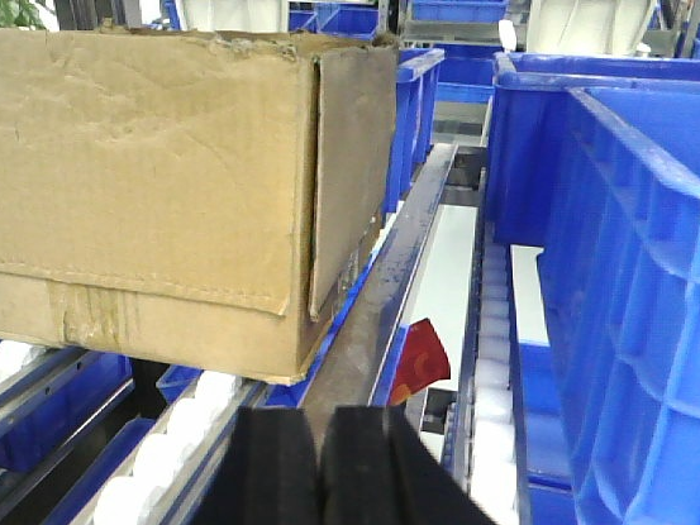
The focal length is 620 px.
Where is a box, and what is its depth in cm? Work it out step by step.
Pixel: (129, 177)
Opposite edges: (147, 359), (156, 34)
Apparent size = √((156 − 147)² + (359 − 34)²) = 325 px
Real size ≈ 19.7 cm
Distance from the camera = focal length × real size ÷ apparent size = 620 × 19.7 ÷ 325 = 37.6 cm
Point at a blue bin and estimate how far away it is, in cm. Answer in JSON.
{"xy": [647, 318], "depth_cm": 25.2}
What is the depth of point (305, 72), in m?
0.31
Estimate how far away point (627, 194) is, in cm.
29.9
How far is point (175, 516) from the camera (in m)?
0.29
